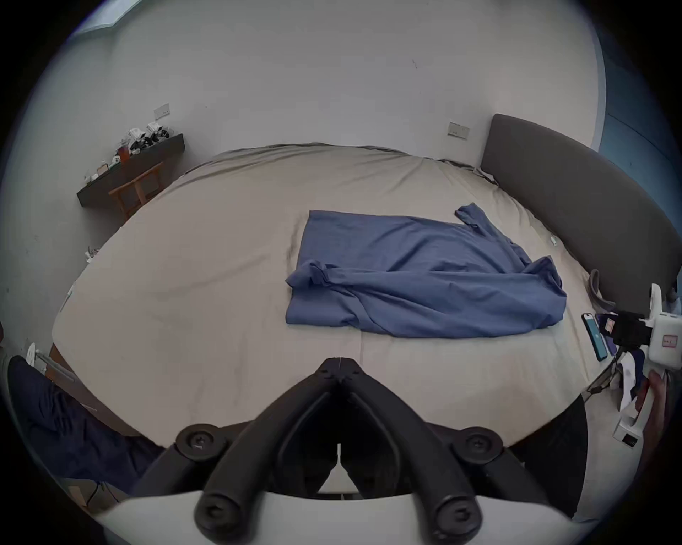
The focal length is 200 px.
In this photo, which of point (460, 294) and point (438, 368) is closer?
point (438, 368)

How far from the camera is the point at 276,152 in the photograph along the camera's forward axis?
100.0cm

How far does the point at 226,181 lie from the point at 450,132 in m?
1.427

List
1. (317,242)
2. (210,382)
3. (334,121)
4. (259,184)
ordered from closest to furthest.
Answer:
(210,382) < (317,242) < (259,184) < (334,121)

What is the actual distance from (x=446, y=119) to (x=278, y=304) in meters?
1.527

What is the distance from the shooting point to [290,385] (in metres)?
0.218

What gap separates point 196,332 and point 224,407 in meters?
0.126

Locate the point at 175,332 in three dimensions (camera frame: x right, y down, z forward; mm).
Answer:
(-263, 95, 241)

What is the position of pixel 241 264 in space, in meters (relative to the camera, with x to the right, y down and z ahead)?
(-0.193, -0.017, 0.358)

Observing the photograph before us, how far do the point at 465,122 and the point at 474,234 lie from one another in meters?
1.179

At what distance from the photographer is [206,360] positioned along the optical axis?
223 millimetres

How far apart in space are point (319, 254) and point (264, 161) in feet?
2.562

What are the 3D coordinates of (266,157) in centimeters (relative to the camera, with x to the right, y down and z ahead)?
(-40.3, -63.2, 93.4)

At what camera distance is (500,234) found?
0.495 meters

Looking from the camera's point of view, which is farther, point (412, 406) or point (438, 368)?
point (438, 368)

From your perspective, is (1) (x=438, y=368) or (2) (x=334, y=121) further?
(2) (x=334, y=121)

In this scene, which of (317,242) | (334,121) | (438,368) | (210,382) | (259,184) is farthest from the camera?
(334,121)

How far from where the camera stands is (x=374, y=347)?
0.262 metres

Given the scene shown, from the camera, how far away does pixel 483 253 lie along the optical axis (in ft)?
1.391

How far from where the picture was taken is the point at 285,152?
99.0 centimetres

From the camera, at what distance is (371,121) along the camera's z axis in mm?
1054

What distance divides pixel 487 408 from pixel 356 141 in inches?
56.75

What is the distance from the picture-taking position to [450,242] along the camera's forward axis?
17.82 inches
